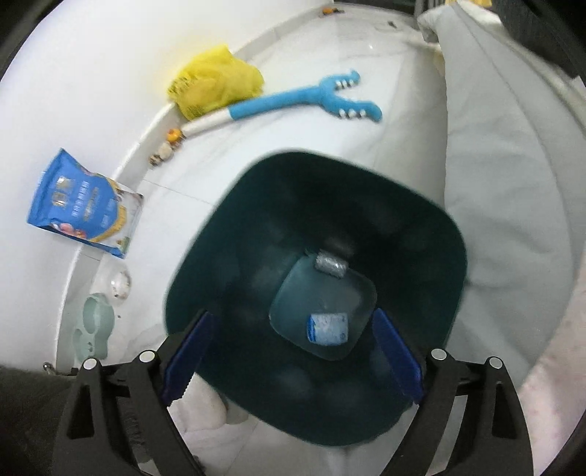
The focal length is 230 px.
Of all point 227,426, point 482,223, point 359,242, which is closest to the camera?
point 482,223

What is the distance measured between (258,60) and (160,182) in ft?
2.390

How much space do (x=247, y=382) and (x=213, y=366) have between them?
36 millimetres

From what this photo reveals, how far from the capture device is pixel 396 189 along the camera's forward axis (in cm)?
17.9

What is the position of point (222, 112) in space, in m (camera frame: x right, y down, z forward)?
(-0.222, -0.423, 0.593)

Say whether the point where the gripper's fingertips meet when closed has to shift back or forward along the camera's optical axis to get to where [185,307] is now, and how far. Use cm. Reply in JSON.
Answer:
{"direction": "forward", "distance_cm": 5.9}

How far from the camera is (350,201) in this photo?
0.231 metres

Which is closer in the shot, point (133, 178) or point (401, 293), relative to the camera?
point (401, 293)

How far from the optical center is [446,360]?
0.203 ft

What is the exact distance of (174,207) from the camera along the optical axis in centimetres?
56.0

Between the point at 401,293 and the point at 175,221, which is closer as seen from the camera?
the point at 401,293

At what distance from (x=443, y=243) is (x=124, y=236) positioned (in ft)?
2.404

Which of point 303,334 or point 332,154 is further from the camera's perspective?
point 332,154

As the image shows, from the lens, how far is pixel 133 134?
528 mm

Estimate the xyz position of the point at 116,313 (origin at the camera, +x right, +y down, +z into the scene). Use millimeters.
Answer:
(-520, 197, 494)

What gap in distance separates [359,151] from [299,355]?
489mm

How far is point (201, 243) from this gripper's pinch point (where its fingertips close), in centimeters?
11.2

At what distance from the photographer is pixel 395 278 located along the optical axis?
0.315 metres

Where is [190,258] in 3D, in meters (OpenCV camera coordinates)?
(-0.091, 0.010, 0.187)

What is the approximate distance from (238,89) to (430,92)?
0.686 meters

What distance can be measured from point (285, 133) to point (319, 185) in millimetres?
435

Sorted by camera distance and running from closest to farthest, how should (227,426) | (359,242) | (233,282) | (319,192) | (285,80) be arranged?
1. (319,192)
2. (233,282)
3. (359,242)
4. (227,426)
5. (285,80)

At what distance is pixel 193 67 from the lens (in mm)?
515

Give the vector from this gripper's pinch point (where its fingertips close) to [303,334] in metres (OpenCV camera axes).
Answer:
(0.019, 0.127, 0.275)

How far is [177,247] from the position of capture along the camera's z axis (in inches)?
20.43

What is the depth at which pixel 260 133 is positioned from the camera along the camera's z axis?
59.3cm

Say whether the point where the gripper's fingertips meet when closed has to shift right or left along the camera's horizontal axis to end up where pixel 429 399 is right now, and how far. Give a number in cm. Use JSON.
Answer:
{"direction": "right", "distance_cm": 4.1}
